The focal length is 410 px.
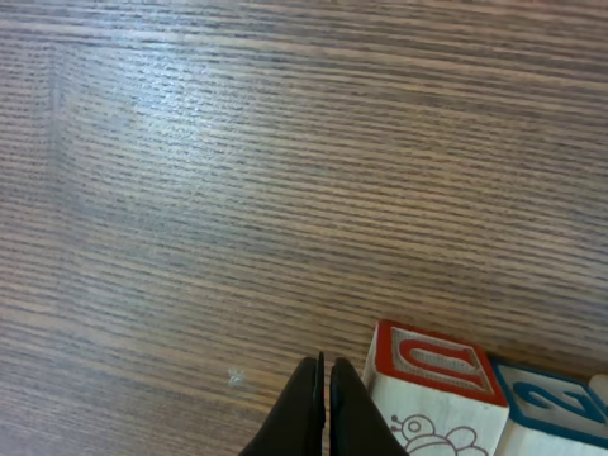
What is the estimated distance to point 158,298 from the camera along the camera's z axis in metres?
0.131

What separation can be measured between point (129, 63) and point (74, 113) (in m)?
0.024

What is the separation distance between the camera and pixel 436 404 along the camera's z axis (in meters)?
0.087

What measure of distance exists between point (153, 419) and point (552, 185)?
142 mm

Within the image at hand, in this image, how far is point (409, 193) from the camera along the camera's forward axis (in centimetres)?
10.9

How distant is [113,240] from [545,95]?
12.8 centimetres

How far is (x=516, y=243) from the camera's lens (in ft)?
0.344

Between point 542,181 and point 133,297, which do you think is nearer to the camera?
point 542,181

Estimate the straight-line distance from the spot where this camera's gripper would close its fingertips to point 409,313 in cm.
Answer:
3.3

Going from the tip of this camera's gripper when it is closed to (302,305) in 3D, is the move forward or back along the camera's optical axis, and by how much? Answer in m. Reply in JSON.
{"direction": "forward", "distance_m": 0.026}

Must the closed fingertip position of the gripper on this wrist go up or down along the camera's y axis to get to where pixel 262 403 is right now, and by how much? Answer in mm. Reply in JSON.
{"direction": "down", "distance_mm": 21}

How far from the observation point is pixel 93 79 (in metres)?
0.122

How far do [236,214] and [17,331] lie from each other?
91mm

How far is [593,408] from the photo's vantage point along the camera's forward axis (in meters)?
0.094

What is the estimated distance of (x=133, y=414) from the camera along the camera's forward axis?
0.463ft

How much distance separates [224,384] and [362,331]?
4.8cm

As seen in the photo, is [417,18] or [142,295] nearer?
[417,18]

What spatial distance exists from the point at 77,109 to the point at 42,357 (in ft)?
0.280

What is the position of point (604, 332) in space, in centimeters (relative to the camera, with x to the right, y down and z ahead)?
(8.0, 2.8, 10.4)

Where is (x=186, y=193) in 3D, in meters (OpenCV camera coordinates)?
(-0.034, -0.010, 0.122)

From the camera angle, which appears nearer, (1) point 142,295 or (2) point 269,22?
(2) point 269,22

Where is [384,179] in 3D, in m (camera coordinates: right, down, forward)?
(0.022, -0.013, 0.109)

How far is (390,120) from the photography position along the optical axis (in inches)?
4.19

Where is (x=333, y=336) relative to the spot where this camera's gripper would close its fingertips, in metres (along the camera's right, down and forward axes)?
(0.004, -0.003, 0.026)

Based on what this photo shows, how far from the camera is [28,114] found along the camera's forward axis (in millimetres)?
129
